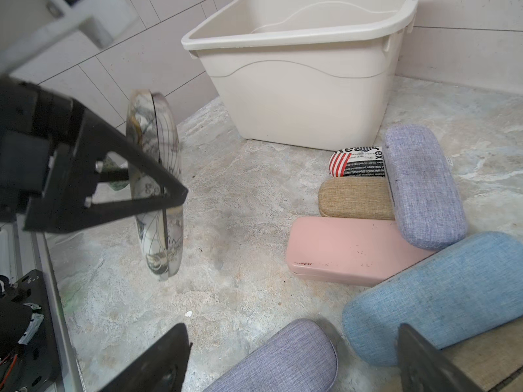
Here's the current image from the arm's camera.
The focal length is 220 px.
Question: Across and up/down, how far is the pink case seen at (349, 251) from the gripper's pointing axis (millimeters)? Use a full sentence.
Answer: It's 67 mm to the right and 64 mm down in the gripper's frame.

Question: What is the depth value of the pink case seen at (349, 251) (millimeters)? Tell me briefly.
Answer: Around 248 mm.

